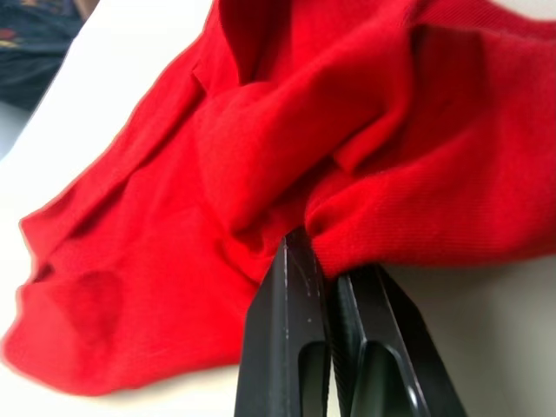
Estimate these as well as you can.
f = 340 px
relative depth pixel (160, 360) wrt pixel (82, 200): -3.1 inches
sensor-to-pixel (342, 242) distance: 2.6 inches
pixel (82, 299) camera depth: 6.1 inches
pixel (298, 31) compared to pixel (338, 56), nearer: pixel (338, 56)
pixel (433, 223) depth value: 2.5 inches
